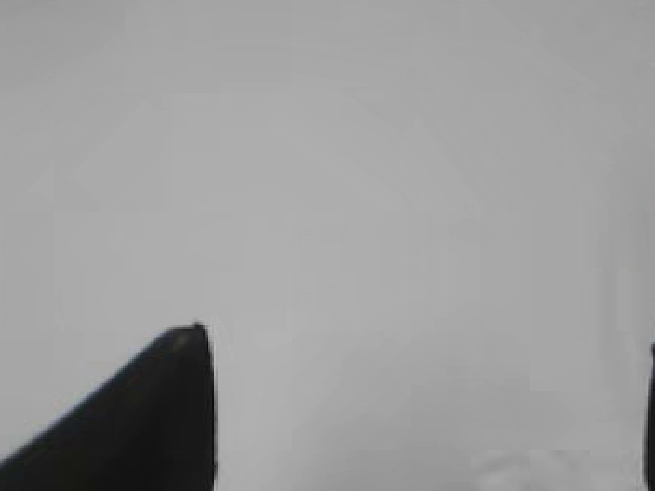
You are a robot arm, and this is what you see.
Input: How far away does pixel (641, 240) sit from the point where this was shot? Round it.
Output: 41 centimeters
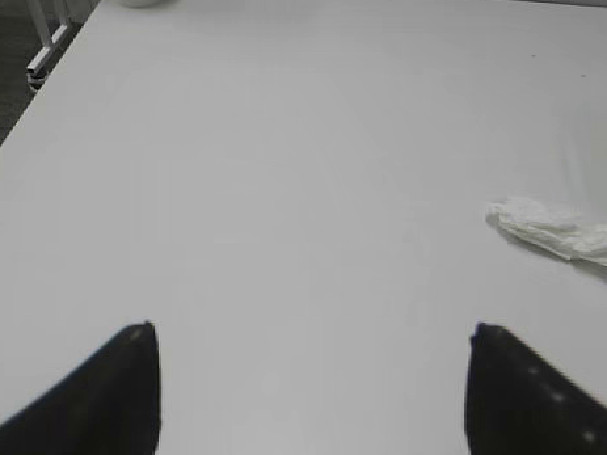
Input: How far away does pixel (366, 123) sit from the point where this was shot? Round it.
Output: 53 centimeters
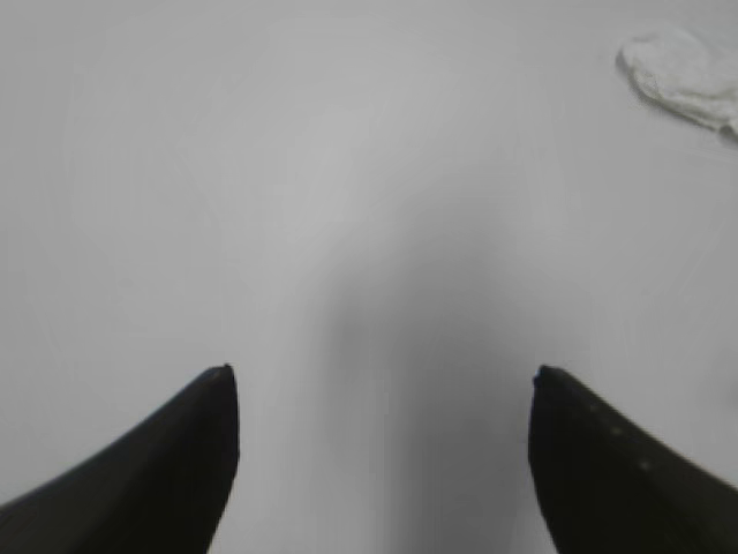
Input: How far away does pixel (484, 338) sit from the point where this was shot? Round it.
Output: 30 centimeters
